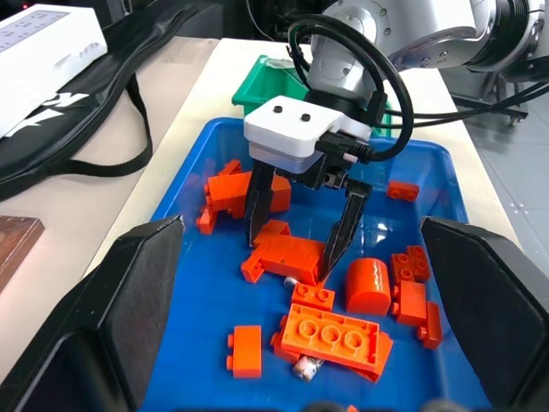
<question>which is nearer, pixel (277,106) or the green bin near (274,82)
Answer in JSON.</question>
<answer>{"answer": "pixel (277,106)"}</answer>
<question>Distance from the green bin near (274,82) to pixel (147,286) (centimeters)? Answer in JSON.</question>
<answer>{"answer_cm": 40.7}</answer>
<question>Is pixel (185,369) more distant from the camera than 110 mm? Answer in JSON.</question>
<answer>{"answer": true}</answer>
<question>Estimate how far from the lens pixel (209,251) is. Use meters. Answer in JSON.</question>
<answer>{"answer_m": 0.301}</answer>
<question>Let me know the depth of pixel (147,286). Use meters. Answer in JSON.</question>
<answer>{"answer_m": 0.074}</answer>
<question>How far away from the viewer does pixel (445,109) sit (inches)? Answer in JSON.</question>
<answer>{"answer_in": 19.7}</answer>
